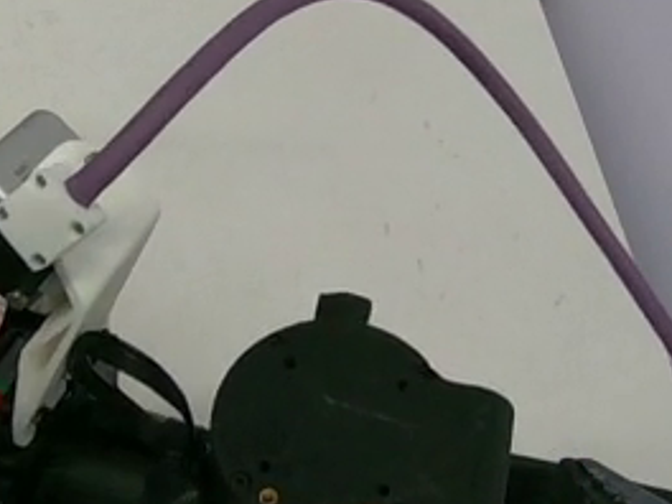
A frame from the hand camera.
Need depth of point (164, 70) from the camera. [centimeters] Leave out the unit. 69.6
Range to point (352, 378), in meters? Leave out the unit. 0.236
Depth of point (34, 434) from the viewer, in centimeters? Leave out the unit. 27.9
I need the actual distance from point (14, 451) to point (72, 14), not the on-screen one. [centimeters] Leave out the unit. 46.2
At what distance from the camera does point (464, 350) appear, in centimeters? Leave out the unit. 75.6
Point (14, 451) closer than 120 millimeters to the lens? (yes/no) No
